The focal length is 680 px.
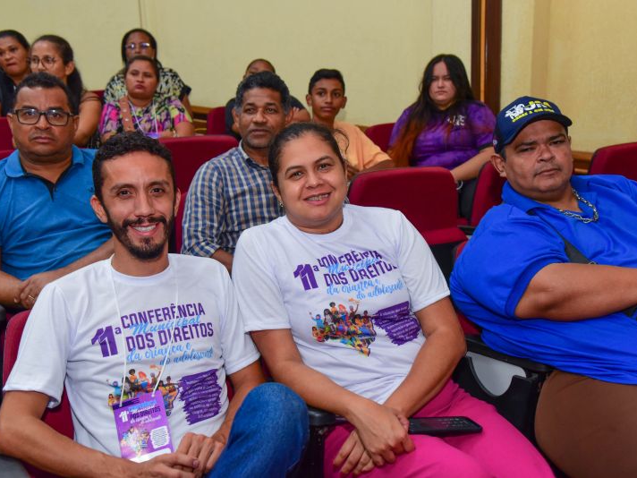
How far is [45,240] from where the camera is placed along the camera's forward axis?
204 cm

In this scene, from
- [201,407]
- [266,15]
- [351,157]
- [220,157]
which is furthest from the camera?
[266,15]

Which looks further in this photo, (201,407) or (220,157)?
(220,157)

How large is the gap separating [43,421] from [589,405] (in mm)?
1153

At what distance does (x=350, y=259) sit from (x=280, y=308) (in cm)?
21

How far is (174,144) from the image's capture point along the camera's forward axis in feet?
9.53

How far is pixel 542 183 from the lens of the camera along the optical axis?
72.7 inches

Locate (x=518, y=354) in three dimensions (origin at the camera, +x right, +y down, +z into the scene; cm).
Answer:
(49, 28, 168)

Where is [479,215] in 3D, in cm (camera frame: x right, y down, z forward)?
(62, -9, 266)

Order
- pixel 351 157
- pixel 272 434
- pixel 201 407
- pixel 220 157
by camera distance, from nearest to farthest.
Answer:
1. pixel 272 434
2. pixel 201 407
3. pixel 220 157
4. pixel 351 157

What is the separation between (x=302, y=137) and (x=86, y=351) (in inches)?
27.7

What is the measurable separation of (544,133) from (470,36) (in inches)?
93.8

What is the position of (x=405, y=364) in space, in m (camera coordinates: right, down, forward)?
(0.20, 0.29, 1.60)

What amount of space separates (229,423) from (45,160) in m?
1.11

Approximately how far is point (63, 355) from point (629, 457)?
45.8 inches

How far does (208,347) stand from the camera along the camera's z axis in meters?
1.46

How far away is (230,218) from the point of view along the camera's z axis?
86.3 inches

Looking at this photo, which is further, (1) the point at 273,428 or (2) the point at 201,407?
(2) the point at 201,407

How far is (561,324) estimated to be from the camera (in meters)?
1.63

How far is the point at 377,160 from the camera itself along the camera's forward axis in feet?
11.7

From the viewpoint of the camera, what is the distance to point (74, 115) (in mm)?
2186

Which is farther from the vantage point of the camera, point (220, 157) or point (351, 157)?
point (351, 157)

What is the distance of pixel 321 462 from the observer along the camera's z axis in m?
1.38
